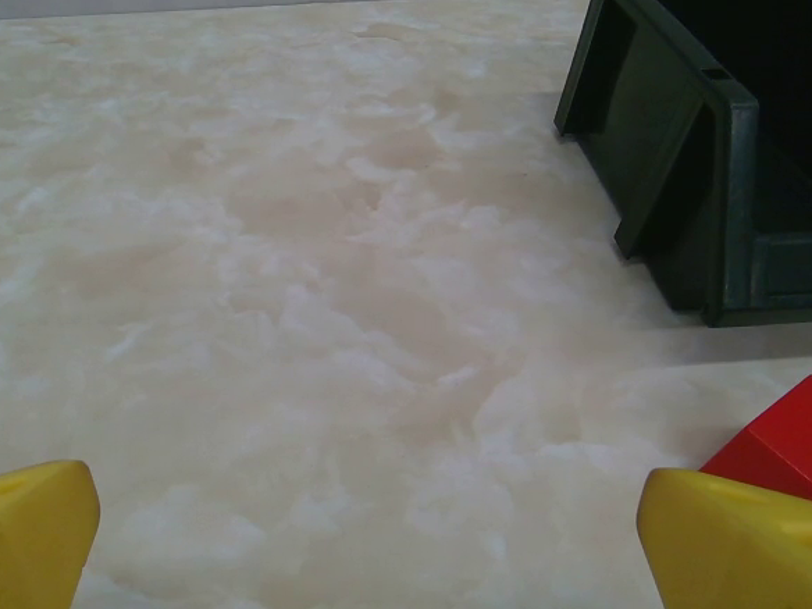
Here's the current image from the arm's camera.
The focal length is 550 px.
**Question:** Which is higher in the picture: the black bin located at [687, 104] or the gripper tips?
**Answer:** the black bin located at [687, 104]

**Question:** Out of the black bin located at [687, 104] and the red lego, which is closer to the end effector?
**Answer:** the red lego

